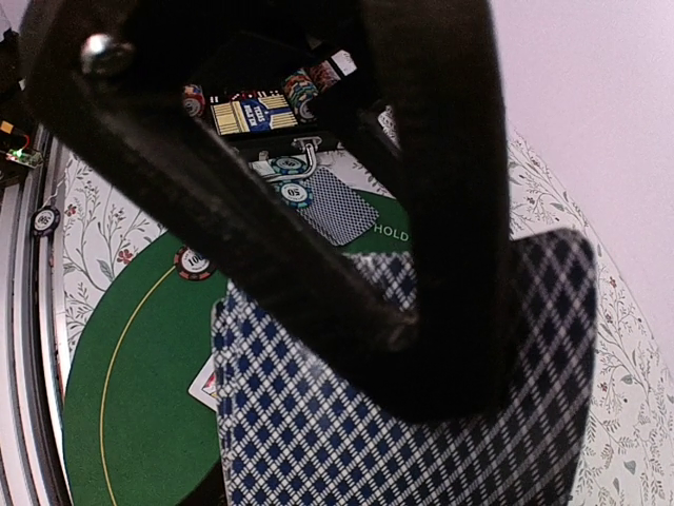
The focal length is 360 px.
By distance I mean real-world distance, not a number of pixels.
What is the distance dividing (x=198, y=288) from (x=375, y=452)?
270 mm

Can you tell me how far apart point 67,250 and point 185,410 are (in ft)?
0.626

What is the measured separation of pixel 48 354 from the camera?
22.9 centimetres

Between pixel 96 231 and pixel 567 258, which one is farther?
pixel 96 231

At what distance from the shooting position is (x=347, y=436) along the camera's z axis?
0.177 ft

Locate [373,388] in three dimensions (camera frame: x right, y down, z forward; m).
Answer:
(0.004, 0.018, 0.044)

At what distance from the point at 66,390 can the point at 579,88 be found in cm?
74.6

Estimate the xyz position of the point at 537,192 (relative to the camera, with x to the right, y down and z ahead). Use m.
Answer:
(0.308, -0.091, 0.492)

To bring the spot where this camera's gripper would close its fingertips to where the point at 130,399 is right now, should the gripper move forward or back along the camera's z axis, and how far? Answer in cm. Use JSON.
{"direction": "forward", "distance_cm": 13.5}

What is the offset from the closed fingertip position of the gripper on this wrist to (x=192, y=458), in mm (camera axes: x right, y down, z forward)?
(-110, 100, 126)

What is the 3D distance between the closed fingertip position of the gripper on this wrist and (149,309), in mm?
239

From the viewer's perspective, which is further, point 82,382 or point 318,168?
point 318,168

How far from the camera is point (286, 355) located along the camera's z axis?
0.056m

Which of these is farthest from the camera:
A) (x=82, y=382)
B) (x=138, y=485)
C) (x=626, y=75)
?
(x=626, y=75)

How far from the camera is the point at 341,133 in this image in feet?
0.366

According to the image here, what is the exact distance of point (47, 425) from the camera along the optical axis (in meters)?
0.200

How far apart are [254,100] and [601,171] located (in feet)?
1.718

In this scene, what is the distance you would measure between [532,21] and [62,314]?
772 mm

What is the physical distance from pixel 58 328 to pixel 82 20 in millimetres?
312

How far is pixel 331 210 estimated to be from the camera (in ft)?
1.201

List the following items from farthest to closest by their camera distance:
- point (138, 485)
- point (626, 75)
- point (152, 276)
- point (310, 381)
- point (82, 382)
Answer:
point (626, 75), point (152, 276), point (82, 382), point (138, 485), point (310, 381)

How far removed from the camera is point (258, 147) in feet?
1.211

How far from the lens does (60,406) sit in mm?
214

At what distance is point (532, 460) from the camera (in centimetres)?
4.5

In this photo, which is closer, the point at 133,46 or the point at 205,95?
the point at 133,46

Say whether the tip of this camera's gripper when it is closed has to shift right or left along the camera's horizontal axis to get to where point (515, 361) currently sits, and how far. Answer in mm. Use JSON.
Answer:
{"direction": "right", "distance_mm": 24}

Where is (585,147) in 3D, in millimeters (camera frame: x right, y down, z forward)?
(398, -168, 469)
